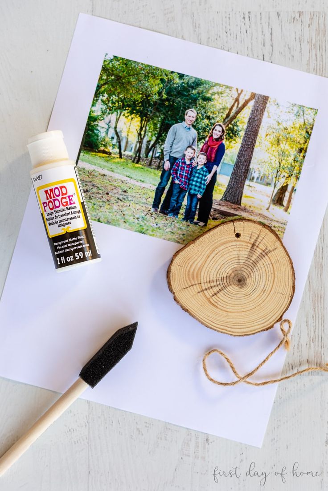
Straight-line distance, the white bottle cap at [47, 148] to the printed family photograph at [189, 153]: 11.5 cm.
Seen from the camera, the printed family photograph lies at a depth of 40.1 cm.
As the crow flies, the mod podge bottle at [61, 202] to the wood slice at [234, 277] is 14.4 cm.
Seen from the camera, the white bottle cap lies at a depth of 35.5 cm.
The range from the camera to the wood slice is 38.1 cm.
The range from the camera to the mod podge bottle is 35.7 cm.
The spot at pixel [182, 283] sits 38.3 cm from the camera.
